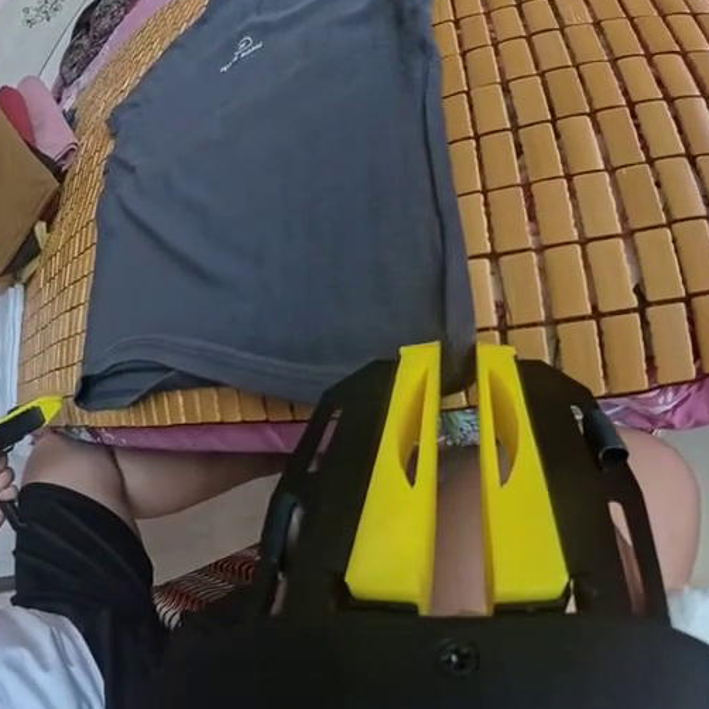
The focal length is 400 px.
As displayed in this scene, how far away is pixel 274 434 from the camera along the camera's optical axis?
0.875 ft

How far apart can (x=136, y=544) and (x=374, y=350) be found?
43.0cm

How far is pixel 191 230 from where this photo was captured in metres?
0.313

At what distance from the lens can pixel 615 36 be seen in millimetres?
151

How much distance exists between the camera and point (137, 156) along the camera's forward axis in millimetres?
410

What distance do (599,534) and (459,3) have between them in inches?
12.68

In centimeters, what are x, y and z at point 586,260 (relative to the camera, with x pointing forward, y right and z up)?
(15.8, 10.6, 4.4)

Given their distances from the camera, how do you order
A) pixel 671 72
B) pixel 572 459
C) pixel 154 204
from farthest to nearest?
pixel 154 204, pixel 671 72, pixel 572 459

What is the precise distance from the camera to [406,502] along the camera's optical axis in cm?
7.2

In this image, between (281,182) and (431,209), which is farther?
(281,182)

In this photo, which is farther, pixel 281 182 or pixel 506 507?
pixel 281 182

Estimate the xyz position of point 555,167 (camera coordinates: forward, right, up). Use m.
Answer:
(0.167, 0.097, 0.096)

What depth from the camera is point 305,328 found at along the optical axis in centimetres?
23.3

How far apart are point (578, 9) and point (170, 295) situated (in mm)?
363

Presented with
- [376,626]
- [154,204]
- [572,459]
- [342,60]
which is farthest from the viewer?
[154,204]

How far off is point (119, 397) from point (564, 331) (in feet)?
1.241

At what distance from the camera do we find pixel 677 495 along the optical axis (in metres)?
0.127

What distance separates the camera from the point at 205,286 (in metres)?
0.290

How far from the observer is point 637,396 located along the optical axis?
0.152 m

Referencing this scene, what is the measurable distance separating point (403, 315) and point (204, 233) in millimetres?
192

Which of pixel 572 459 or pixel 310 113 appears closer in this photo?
pixel 572 459

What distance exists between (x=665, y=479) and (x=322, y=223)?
0.230 m

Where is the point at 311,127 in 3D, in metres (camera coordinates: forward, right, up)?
(0.255, -0.037, 0.156)
